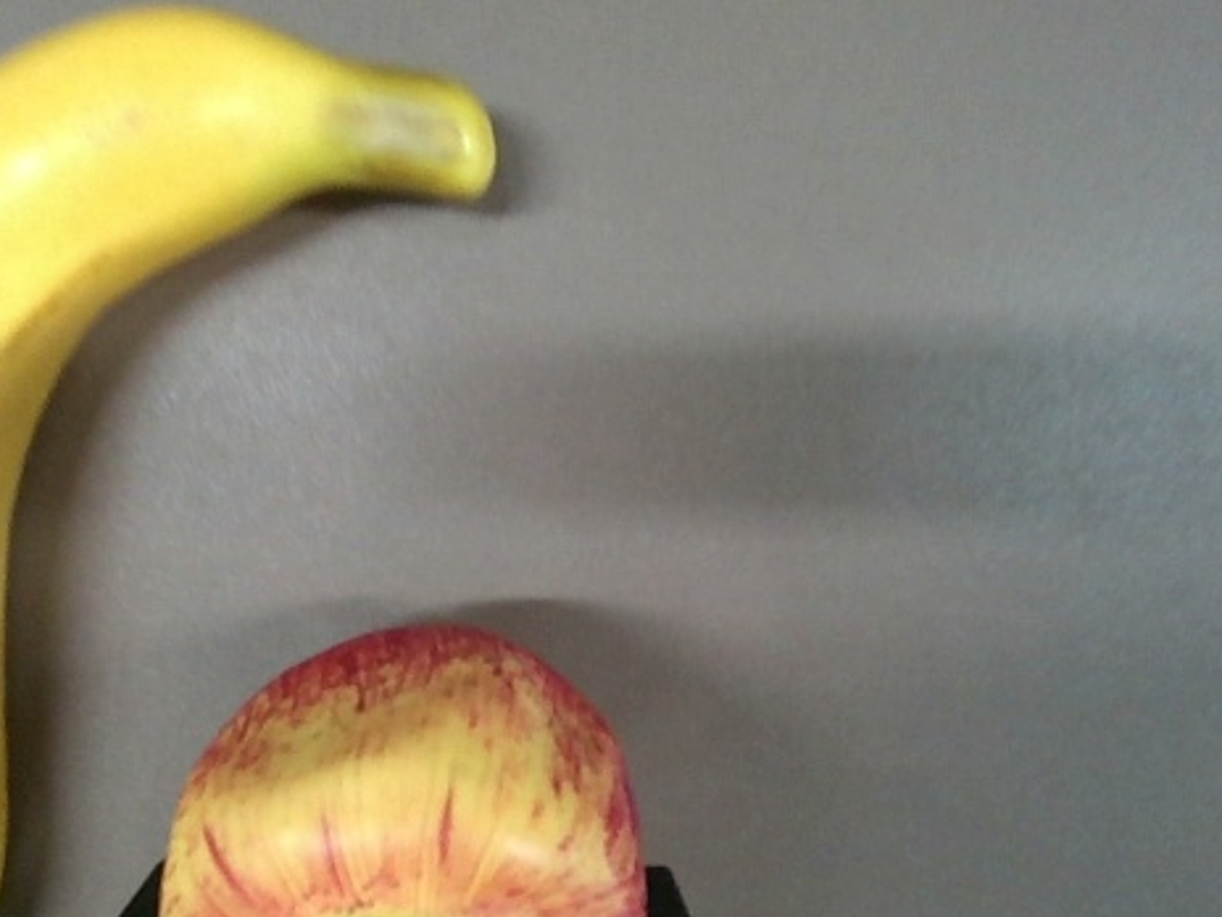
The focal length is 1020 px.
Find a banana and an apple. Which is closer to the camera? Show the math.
Banana: pixel (138, 133), depth ≈ 14.8 cm
Apple: pixel (401, 902), depth ≈ 11.7 cm
Compare the depths: 11.7 < 14.8
Closer to the camera: apple
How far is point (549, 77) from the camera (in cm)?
17.4
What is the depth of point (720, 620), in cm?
18.4
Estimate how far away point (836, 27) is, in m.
0.17
